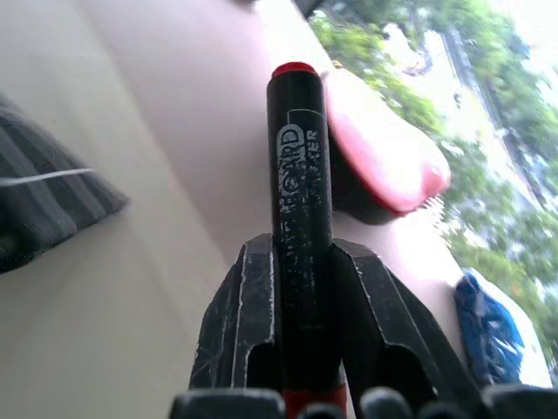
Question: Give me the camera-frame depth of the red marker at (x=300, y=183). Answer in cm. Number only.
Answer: 9.2

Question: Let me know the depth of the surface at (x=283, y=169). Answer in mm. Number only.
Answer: 95

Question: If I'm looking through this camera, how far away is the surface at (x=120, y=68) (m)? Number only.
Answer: 0.254

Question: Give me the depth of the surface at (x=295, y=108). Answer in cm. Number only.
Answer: 9.6

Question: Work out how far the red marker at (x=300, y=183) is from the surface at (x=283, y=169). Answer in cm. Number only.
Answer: 0.6

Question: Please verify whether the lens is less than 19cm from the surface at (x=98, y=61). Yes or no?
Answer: no

